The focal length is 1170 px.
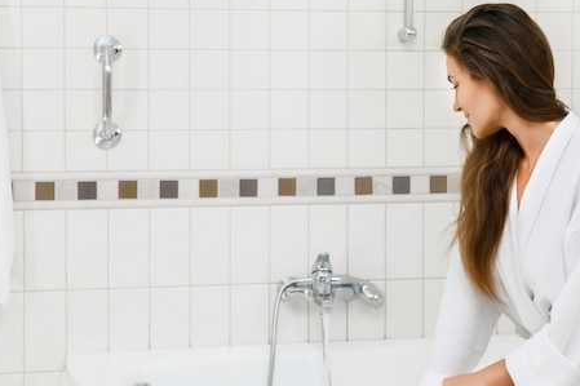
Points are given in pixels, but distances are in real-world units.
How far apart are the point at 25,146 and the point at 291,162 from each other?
2.34 ft

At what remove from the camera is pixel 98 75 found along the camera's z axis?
3.13m

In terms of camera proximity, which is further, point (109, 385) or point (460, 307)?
point (109, 385)

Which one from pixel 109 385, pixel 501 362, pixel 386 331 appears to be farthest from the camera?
pixel 386 331

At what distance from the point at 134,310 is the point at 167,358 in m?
0.18

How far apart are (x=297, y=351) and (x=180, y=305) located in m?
0.35

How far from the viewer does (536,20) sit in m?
3.34

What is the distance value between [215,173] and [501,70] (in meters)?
1.20

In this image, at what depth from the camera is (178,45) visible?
125 inches

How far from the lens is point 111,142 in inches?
123

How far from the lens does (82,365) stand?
9.96 feet

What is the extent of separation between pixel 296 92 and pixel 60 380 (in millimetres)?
1004

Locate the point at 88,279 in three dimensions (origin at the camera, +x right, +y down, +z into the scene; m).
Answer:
(-0.54, 0.23, 3.17)

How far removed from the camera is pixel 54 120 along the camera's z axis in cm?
313

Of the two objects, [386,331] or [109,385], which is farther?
[386,331]

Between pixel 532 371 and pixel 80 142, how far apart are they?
1516 mm

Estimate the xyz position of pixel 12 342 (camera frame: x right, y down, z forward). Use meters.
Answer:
(-0.74, 0.40, 3.14)

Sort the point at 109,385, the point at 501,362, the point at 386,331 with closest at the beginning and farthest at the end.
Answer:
the point at 501,362, the point at 109,385, the point at 386,331

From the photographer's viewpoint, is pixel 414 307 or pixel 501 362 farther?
pixel 414 307

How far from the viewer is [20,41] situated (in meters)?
3.10

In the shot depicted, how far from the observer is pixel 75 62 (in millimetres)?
3123

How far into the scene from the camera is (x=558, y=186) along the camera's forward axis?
84.5 inches

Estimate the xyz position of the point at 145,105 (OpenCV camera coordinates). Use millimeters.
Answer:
(-388, -236, 3161)
